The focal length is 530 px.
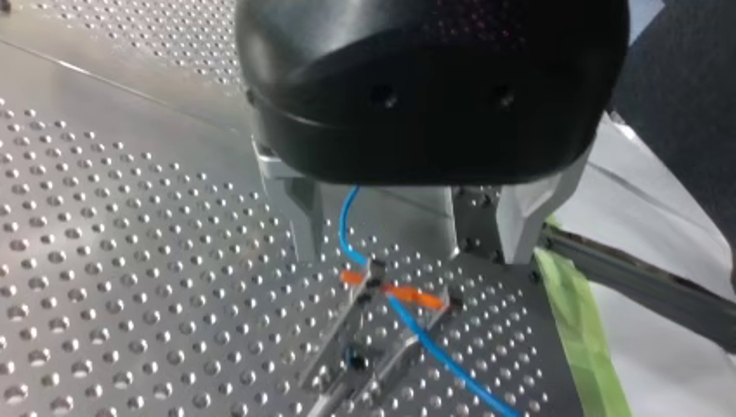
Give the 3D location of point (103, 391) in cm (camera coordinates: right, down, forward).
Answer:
(-13.2, 8.2, 25.9)

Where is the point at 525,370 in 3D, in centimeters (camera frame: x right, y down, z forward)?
(11.2, 10.9, 39.4)

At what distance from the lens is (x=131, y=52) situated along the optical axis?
0.46 metres

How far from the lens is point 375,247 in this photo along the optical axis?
421 mm

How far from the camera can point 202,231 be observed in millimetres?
356

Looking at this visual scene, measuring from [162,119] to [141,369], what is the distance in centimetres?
22.1

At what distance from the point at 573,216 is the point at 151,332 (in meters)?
0.48

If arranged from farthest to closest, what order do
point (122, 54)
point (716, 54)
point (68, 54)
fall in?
1. point (716, 54)
2. point (122, 54)
3. point (68, 54)

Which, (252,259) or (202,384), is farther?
(252,259)

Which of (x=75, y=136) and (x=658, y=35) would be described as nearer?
(x=75, y=136)

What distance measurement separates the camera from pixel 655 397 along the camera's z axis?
439 mm

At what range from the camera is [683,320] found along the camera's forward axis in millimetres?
548

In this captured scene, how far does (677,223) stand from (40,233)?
0.75m

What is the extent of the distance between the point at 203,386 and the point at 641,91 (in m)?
1.00

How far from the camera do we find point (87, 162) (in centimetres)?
35.6

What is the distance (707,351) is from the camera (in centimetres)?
52.3

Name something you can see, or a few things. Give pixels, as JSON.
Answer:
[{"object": "orange-tabbed fork clip", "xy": [415, 296]}, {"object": "blue cable", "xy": [453, 367]}]

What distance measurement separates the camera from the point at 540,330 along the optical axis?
43.4 centimetres
